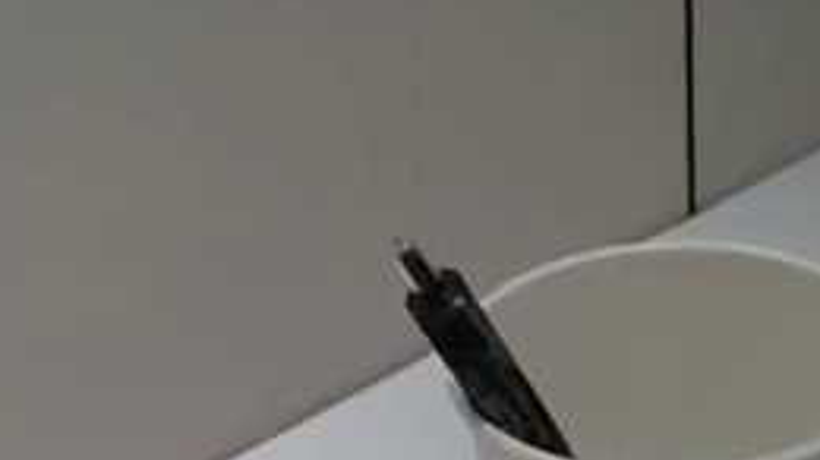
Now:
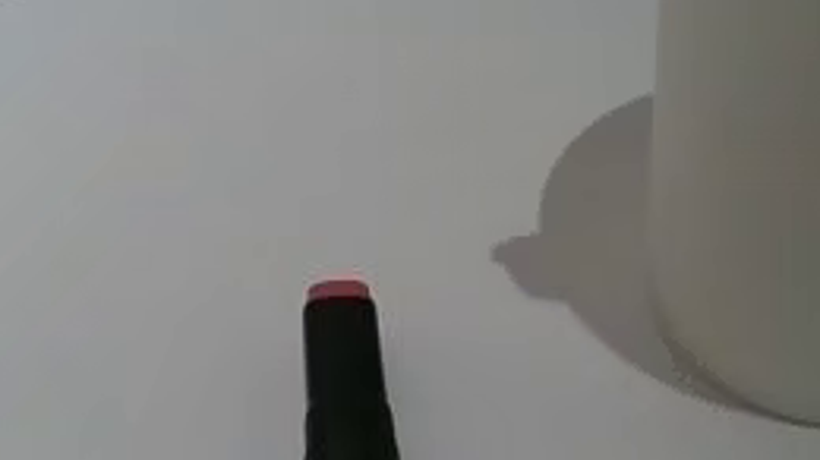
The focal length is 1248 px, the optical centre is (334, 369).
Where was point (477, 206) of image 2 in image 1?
out of view
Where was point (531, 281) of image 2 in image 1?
out of view
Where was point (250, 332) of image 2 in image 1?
out of view
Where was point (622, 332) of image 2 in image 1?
out of view
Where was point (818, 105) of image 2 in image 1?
out of view
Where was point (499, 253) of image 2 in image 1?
out of view
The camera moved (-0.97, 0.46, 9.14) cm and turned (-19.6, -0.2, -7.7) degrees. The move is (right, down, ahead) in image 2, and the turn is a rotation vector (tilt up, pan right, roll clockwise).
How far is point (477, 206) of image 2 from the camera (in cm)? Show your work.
In image 1: out of view, so can't triangulate
Depth by eye ≈ 24.7 cm
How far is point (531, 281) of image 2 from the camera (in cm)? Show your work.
In image 1: out of view, so can't triangulate
Depth by eye ≈ 23.4 cm
